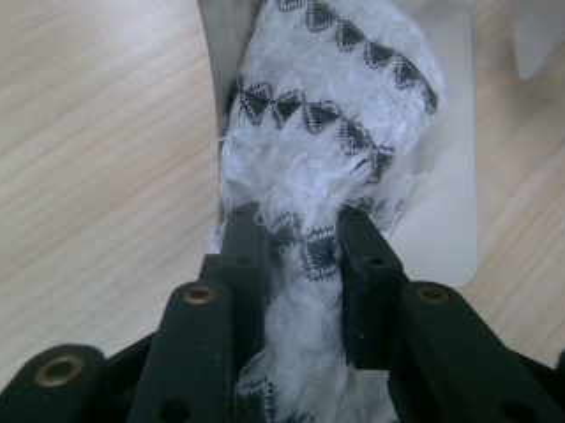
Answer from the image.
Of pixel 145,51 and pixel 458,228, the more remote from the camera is pixel 145,51.
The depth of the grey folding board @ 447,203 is 5.5 inches.
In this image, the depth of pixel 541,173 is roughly 5.7 inches.
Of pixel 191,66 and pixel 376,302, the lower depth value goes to pixel 376,302.
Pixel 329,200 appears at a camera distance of 3.5 inches.
